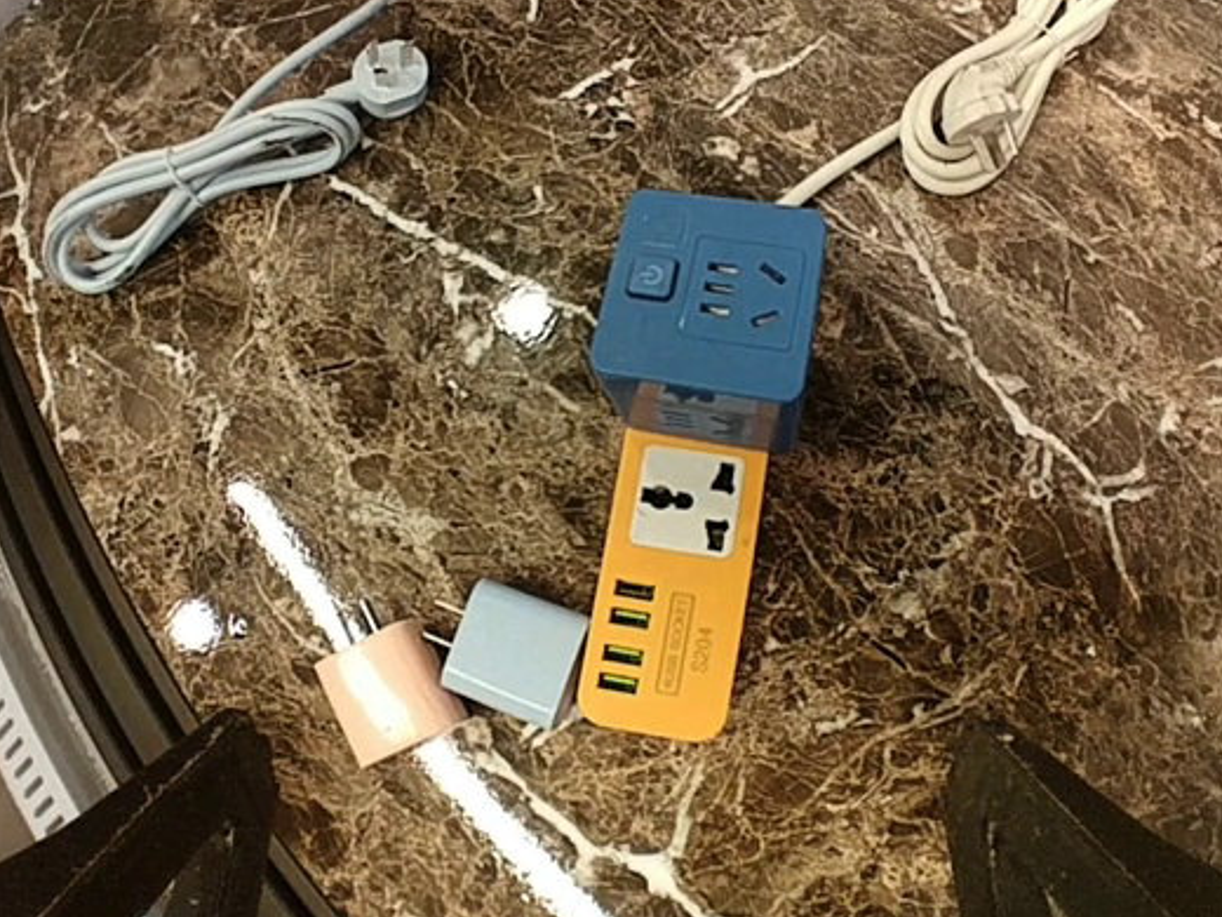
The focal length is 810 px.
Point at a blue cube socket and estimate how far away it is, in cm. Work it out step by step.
Pixel: (713, 290)
Edge pixels: (604, 300), (811, 334)
Apparent span = sqrt((811 - 604)**2 + (334 - 300)**2) = 210 px
Actual span ~ 5.8 cm
Distance = focal length * actual span / apparent span = 810 * 5.8 / 210 = 22.4 cm
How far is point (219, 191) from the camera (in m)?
0.350
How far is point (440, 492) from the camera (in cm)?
30.5
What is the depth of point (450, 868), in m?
0.256
